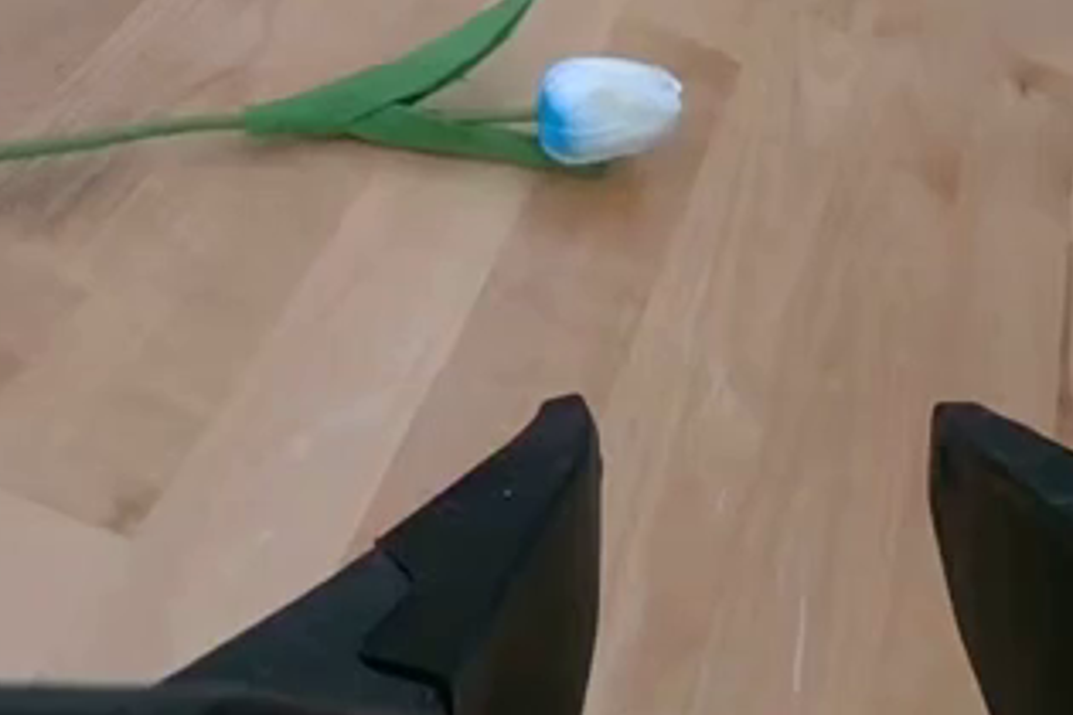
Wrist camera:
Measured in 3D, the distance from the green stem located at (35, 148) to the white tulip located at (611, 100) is seventeen centimetres.
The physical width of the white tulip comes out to three centimetres.
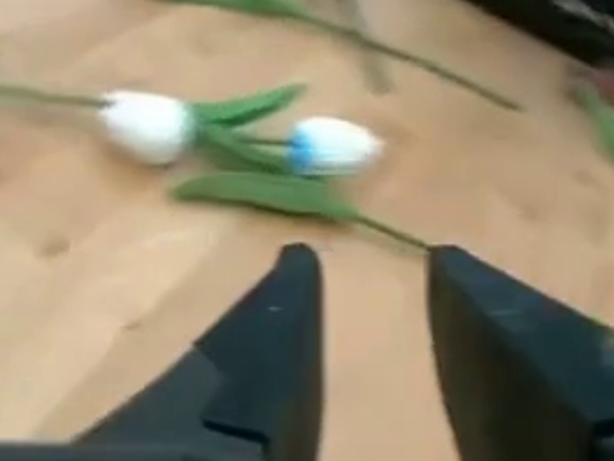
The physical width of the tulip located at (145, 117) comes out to three centimetres.
